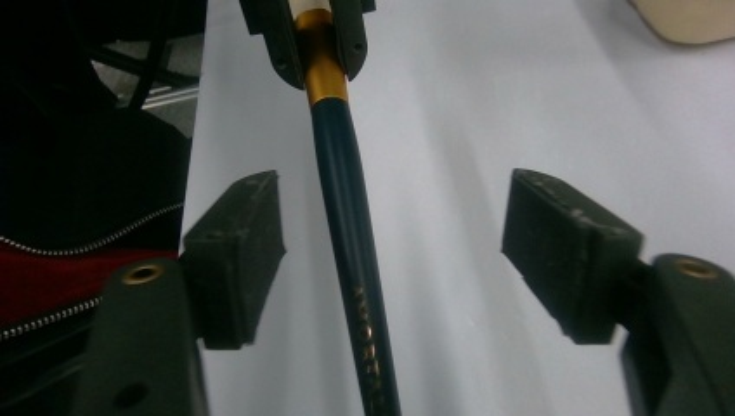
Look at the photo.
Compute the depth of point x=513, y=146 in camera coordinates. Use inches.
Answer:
8.4 inches.
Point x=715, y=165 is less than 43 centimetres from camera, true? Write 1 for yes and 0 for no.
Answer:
1
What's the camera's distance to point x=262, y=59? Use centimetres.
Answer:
28.7 centimetres.
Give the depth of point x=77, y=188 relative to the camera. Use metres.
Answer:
0.249 metres.
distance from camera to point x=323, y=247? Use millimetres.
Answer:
203 millimetres.
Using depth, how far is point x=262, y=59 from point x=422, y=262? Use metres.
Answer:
0.202 metres.
